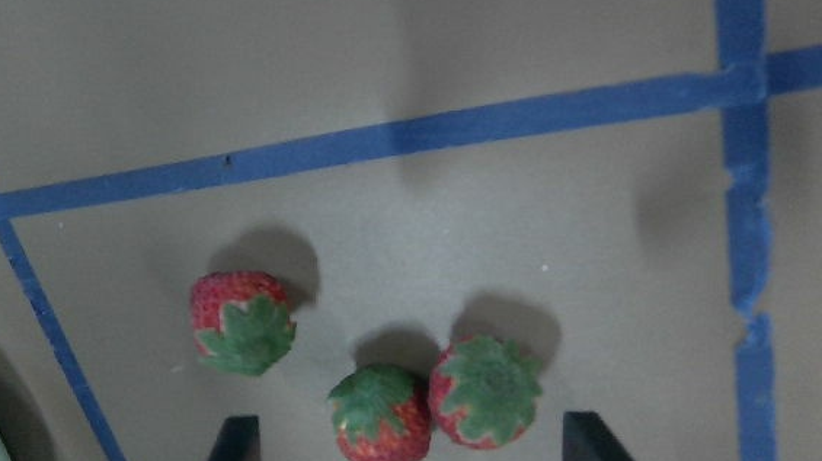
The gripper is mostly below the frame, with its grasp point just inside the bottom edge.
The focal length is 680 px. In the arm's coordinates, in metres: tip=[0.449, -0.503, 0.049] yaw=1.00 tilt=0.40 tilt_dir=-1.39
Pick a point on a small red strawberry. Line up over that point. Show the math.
Small red strawberry: pixel (245, 330)
Going straight down, the gripper lands at: (439, 359)
Gap right in the image: about -0.059 m
Gap up in the image: about 0.003 m
Image right, in the arm's axes = (cos(yaw), sin(yaw)) = (cos(1.00), sin(1.00)) = (0.540, 0.841)
Image up, in the arm's axes = (-sin(yaw), cos(yaw)) = (-0.841, 0.540)
Move = gap right * image right + gap up * image up = -0.059 * (0.540, 0.841) + 0.003 * (-0.841, 0.540) = (-0.034, -0.048) m
New position = tip + move = (0.449, -0.503) + (-0.034, -0.048) = (0.415, -0.551) m
Length of the move = sqrt((-0.034)^2 + (-0.048)^2) = 0.059 m
Lined up before the move (within 0.02 m)? 0.059 >= 0.02, so no
